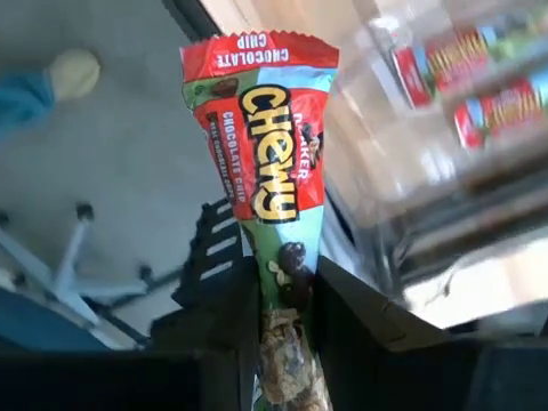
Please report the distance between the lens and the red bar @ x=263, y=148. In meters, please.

0.085 meters.

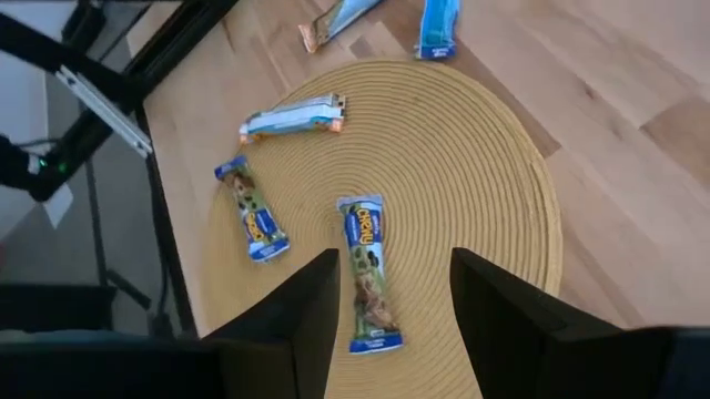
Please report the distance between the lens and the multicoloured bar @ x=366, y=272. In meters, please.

0.297 meters.

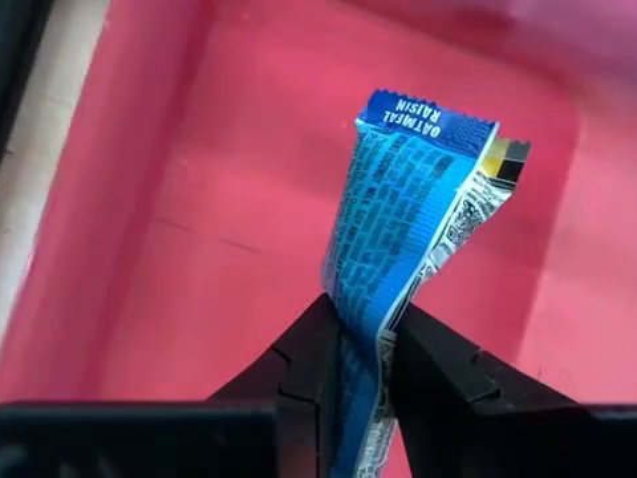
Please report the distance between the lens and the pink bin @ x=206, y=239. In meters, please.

0.167 meters.

